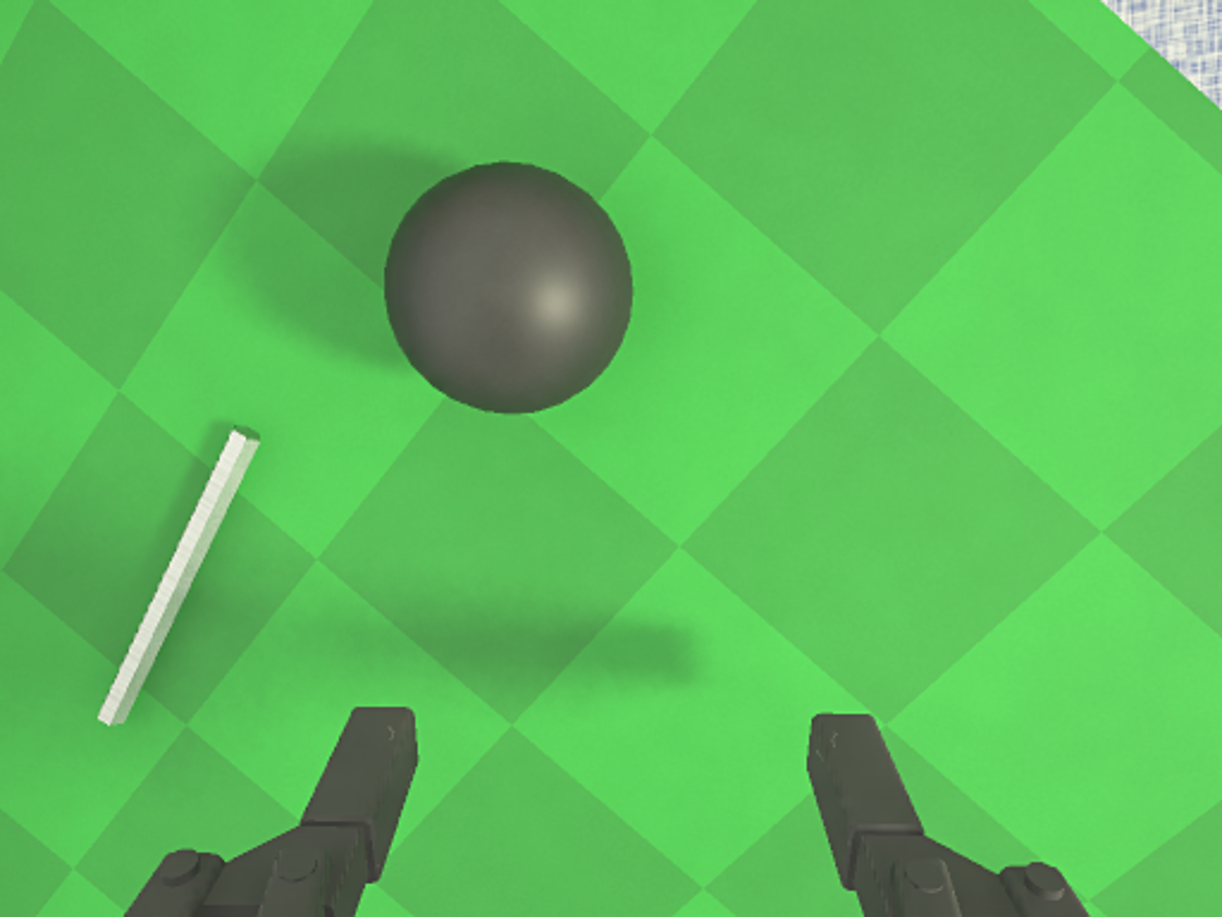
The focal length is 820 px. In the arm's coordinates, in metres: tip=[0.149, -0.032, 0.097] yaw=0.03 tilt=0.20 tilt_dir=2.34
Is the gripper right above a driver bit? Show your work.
Driver bit: at (180, 571)
Where the gripper would land: (632, 662)
Offset right in the image ~ -0.095 m
Offset up in the image ~ 0.016 m
Image right, in the arm's axes = (cos(yaw), sin(yaw)) = (cos(0.03), sin(0.03)) = (1.000, 0.030)
Image up, in the arm's axes = (-sin(yaw), cos(yaw)) = (-0.030, 1.000)
Move = offset right * image right + offset up * image up = -0.095 * (1.000, 0.030) + 0.016 * (-0.030, 1.000) = (-0.095, 0.013) m
Goal = tip + move = (0.149, -0.032) + (-0.095, 0.013) = (0.054, -0.019) m
Length of the move = sqrt((-0.095)**2 + 0.013**2) = 0.096 m
Lined up (within 0.02 m)? 0.096 >= 0.02, so no
